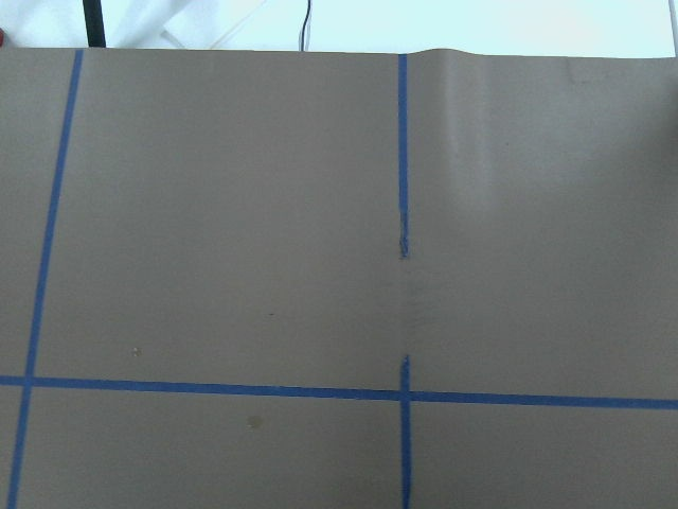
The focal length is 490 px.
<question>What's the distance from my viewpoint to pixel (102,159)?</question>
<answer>0.575 m</answer>
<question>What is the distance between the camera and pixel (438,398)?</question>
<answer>0.507 m</answer>
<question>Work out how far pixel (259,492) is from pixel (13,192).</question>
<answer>0.437 m</answer>
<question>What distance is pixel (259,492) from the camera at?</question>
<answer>0.494 m</answer>
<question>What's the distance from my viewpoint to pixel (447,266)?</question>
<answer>0.535 m</answer>
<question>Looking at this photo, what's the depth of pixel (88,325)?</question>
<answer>0.534 m</answer>
